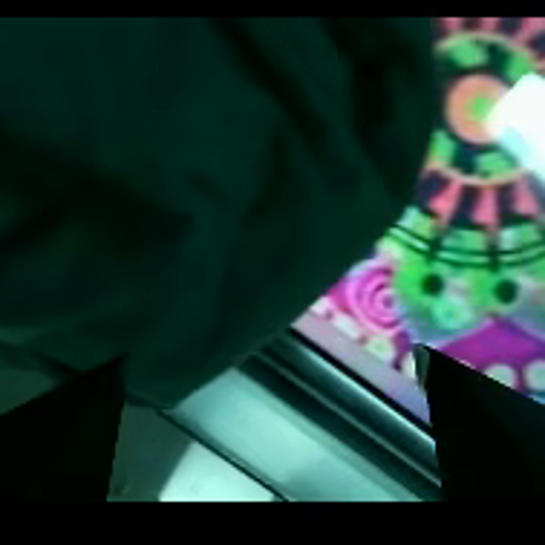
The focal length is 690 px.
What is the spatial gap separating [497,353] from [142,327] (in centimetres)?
17.1

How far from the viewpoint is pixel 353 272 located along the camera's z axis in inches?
13.08

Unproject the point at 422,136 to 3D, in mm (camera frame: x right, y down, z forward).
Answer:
(69, -63, 319)

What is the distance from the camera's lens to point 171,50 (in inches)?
12.39

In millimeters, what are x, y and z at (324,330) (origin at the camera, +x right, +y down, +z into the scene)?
(25, 28, 337)

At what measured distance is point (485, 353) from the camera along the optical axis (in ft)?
1.102

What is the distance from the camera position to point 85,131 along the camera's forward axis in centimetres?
32.3

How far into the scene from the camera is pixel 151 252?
32.6 centimetres

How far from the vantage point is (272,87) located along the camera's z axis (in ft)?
1.040

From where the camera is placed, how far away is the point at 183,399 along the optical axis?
34.6cm

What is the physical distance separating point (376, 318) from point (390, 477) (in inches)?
3.25

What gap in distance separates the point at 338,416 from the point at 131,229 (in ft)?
0.448

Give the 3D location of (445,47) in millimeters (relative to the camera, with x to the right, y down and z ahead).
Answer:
(78, -102, 313)

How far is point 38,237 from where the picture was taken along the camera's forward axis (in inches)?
12.73

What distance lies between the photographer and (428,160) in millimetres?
322

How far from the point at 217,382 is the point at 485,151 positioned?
16.9 centimetres

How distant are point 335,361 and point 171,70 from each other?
15.9cm

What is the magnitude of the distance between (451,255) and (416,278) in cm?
1.9
